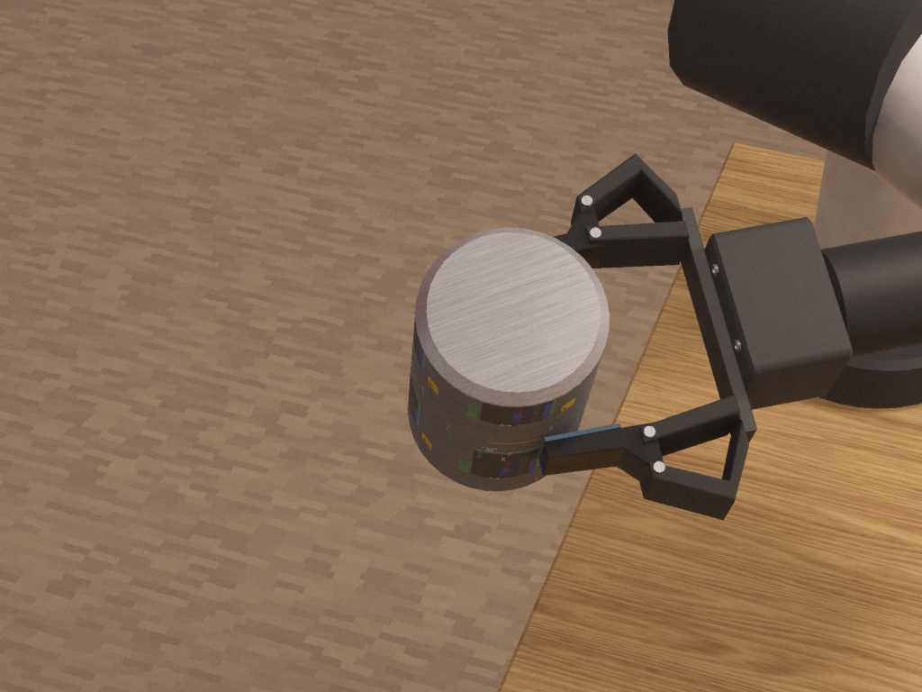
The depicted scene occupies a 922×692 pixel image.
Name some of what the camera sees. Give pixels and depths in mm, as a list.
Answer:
- can [502,354]: 711 mm

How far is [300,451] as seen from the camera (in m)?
2.242

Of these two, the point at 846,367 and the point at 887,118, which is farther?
the point at 846,367

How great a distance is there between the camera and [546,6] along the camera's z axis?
9.884 feet

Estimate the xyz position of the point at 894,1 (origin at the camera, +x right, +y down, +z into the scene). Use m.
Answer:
(0.181, -0.144, 0.794)

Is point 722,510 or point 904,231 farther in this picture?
point 904,231

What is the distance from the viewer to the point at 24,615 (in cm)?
204.6

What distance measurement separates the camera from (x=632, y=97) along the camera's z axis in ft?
9.247

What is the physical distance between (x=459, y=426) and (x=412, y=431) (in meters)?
0.066

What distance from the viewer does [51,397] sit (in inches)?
90.88

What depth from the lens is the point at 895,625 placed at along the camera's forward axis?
91.5cm

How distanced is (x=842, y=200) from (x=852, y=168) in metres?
0.022

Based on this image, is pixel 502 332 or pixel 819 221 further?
pixel 819 221

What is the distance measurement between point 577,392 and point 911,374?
350 millimetres

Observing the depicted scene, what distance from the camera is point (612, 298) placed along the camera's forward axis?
2.463 metres

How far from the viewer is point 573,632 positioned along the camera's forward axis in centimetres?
91.0

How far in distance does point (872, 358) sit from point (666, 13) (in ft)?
6.773

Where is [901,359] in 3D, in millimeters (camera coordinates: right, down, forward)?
(234, 7, 1009)
